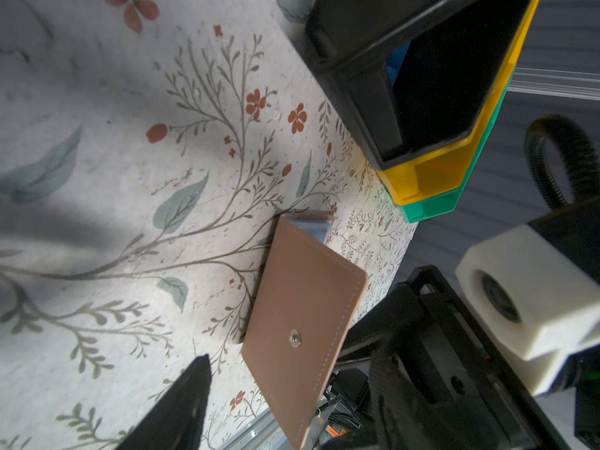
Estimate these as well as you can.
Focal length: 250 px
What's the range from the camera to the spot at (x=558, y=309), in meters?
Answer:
about 0.076 meters
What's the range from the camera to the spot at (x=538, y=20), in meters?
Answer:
about 0.549 meters
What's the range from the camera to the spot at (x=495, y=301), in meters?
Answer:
about 0.098 meters
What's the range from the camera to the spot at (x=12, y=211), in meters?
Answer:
about 0.068 meters
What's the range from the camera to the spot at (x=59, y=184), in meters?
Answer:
about 0.074 meters
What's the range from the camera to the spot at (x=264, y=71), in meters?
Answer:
about 0.121 meters
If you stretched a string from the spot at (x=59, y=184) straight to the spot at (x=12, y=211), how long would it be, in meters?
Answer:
about 0.013 meters
